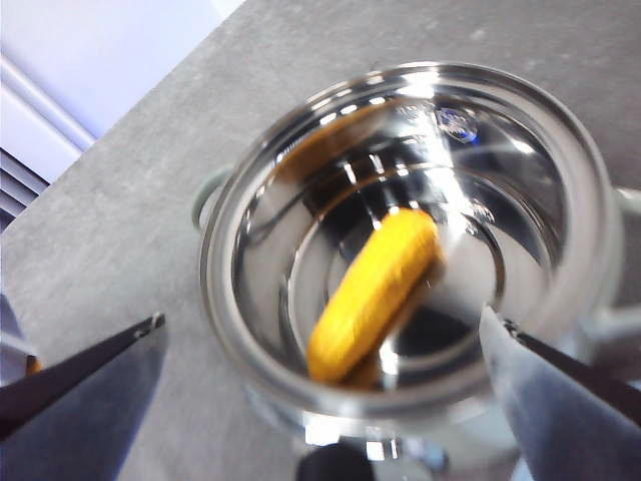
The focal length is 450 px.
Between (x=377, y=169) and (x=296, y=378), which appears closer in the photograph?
(x=296, y=378)

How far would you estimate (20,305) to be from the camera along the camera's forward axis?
21.74 inches

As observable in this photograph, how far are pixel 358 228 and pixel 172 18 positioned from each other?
106.1 centimetres

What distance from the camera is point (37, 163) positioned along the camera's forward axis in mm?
1206

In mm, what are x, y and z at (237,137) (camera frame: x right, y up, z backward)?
(-115, 128, -573)

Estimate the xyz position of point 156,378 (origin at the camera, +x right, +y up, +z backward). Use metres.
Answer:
(-0.046, -0.037, -0.121)

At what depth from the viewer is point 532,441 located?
10.8cm

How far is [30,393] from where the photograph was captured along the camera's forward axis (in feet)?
0.273

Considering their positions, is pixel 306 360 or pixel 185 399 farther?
pixel 185 399

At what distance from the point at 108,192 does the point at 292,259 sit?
37.5 centimetres

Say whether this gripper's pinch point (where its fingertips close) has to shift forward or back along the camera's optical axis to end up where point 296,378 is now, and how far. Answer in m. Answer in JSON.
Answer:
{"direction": "forward", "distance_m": 0.102}

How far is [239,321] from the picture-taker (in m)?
0.273

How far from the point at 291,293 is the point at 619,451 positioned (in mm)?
279

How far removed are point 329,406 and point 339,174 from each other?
7.79 inches

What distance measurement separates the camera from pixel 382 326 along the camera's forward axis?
30.1cm

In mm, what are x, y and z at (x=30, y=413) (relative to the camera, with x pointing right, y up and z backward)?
(-51, -30, -77)

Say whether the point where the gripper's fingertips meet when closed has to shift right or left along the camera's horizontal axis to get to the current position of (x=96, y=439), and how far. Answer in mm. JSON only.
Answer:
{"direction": "left", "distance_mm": 48}

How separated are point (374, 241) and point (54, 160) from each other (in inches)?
48.05

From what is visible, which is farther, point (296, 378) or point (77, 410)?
point (296, 378)

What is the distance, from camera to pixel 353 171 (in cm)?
36.3

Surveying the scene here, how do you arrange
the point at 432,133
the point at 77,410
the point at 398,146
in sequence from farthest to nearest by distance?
the point at 398,146
the point at 432,133
the point at 77,410

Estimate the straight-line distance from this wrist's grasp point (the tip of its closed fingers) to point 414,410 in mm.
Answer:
92

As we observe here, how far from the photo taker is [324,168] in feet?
1.170

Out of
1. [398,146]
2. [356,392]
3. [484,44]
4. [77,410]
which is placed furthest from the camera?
[484,44]

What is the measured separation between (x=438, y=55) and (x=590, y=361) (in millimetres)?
366

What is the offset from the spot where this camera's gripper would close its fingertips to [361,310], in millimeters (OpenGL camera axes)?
(21, -20, -155)

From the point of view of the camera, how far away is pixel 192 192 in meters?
0.549
